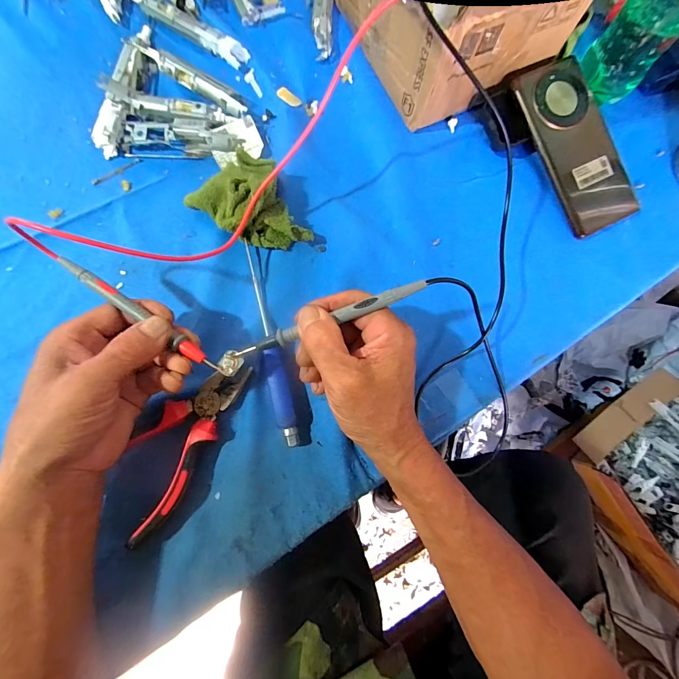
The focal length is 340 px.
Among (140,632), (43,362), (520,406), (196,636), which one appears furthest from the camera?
(520,406)

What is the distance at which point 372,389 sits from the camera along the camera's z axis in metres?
0.220

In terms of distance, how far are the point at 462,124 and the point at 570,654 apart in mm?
446

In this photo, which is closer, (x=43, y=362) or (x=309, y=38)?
(x=43, y=362)

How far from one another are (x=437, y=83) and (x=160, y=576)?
1.563 feet

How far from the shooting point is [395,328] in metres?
0.235

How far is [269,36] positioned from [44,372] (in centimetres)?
39.7

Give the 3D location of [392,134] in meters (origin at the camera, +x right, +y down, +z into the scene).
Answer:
(0.055, -0.211, 0.350)

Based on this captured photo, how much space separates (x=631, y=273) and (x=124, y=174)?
50.5 centimetres

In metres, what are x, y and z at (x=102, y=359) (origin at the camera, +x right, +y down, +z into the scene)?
(-0.150, 0.013, 0.215)

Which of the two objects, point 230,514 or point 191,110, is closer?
point 230,514

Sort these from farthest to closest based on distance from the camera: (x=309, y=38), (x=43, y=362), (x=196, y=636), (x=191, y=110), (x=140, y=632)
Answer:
(x=196, y=636) > (x=309, y=38) > (x=191, y=110) > (x=140, y=632) > (x=43, y=362)

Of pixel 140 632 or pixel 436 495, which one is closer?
pixel 436 495

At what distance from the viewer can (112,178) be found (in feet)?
1.100

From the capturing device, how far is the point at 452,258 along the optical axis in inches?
12.99

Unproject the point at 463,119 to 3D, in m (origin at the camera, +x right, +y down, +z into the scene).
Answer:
(0.130, -0.231, 0.357)

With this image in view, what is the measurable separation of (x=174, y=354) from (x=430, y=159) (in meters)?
0.304

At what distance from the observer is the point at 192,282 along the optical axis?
0.318 m

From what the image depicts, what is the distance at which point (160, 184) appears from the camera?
0.335 meters

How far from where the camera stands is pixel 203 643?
0.678m

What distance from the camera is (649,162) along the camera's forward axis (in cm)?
36.1

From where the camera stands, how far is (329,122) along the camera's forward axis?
350mm

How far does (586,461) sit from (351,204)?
0.760m
